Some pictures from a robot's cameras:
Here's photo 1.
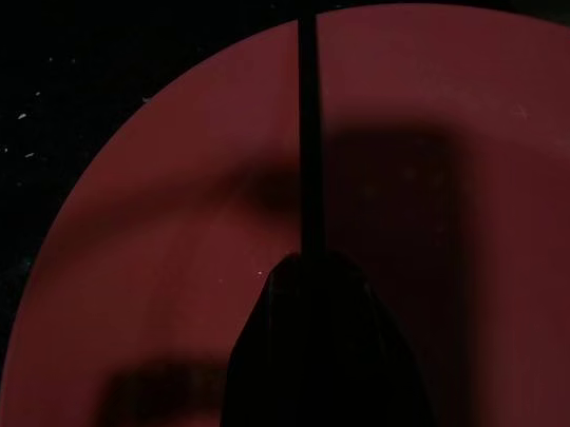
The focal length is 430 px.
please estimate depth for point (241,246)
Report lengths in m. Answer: 0.123
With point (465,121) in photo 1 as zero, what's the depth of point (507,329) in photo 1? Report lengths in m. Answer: -0.020
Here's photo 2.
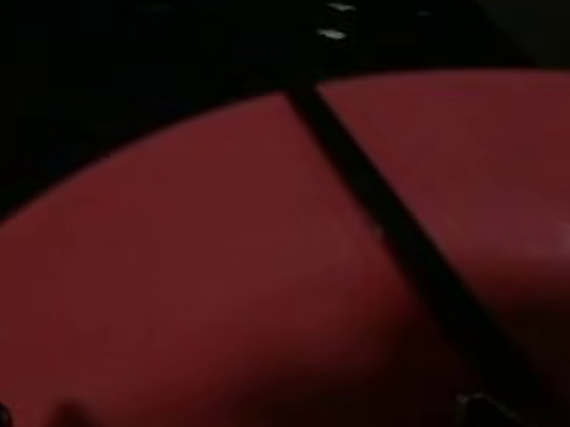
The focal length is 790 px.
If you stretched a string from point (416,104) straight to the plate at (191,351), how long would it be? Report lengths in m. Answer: 0.065
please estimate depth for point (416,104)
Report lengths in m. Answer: 0.159
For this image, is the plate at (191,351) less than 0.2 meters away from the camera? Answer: Yes.
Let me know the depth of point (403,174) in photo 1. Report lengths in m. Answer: 0.123
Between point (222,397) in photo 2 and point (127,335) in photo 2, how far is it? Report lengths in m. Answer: 0.021
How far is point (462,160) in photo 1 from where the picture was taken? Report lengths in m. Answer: 0.131
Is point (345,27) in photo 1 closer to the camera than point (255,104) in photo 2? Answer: Yes.
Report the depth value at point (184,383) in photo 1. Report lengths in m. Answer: 0.111
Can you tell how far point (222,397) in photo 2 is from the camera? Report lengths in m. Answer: 0.134
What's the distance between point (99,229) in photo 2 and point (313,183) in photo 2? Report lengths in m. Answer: 0.042
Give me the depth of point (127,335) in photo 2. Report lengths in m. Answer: 0.138
